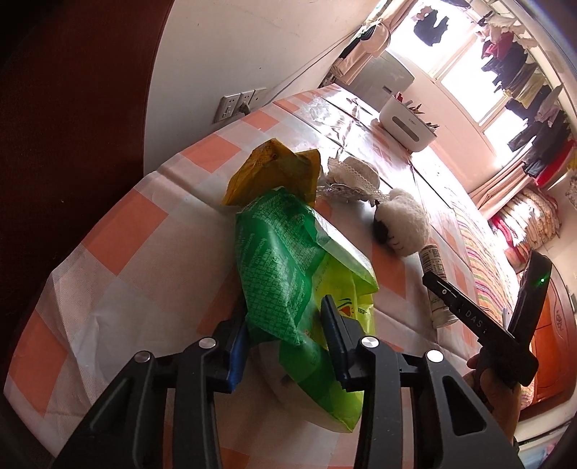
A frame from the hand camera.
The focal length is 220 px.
Figure out the depth difference between the spot at pixel column 440, row 153 and the closer spot at pixel column 376, row 104
45.2 cm.
In the actual world, the spot at pixel column 170, row 207 is how far from the spot at pixel column 352, row 380?
14.7 cm.
Am I right that the spot at pixel column 157, row 280 is closer to the camera than the spot at pixel column 352, row 380, or not?
Nope.
